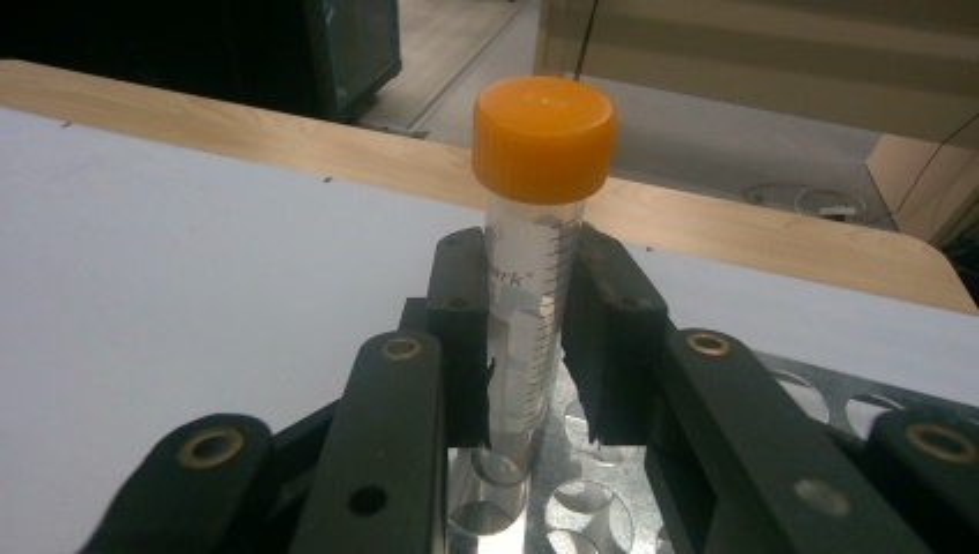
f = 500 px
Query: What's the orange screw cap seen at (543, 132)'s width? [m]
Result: Roughly 0.018 meters.
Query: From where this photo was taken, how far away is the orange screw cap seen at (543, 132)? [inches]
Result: The camera is 2.4 inches from the orange screw cap seen at (543, 132).
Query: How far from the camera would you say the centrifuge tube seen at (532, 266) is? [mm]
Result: 76 millimeters, roughly.
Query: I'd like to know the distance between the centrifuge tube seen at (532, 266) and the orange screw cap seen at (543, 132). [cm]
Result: They're about 2.2 centimeters apart.
